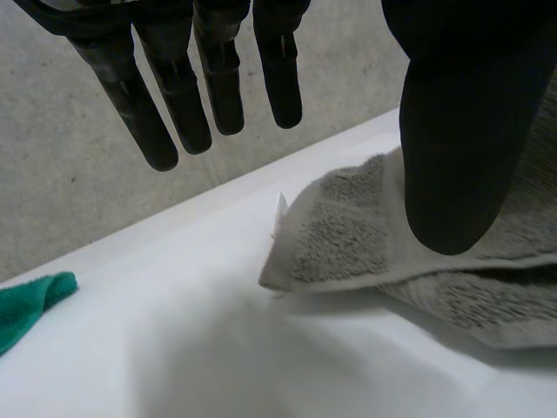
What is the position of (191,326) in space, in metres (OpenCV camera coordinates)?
(-0.054, 0.070, 0.210)

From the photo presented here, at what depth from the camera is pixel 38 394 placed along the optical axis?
19.2cm

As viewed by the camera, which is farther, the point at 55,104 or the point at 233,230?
the point at 55,104

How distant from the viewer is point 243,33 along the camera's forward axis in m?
0.612

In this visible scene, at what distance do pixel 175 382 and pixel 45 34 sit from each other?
1.742ft

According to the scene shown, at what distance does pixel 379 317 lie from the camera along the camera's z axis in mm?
168

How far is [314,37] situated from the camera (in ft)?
2.247

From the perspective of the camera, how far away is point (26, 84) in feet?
1.547

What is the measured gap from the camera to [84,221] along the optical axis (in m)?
0.529

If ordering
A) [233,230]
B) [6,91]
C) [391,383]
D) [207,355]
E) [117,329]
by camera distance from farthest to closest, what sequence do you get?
[6,91] → [233,230] → [117,329] → [207,355] → [391,383]

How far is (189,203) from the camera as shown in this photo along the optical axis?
1.842 ft

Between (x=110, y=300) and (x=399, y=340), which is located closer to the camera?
(x=399, y=340)

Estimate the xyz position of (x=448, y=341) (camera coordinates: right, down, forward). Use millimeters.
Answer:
(71, 55, 143)

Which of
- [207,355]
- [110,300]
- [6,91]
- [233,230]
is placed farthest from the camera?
[6,91]

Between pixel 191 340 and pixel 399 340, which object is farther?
pixel 191 340

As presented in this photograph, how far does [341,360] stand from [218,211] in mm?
317

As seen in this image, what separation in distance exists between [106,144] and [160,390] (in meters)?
0.464

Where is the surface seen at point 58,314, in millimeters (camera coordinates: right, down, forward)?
(-187, 87, 287)

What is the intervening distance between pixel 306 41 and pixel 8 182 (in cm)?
56.6

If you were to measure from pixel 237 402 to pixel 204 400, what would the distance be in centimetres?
1.7

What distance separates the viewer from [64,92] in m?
0.494

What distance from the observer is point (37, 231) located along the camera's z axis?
500mm

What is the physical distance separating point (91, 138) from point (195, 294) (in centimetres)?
39.4
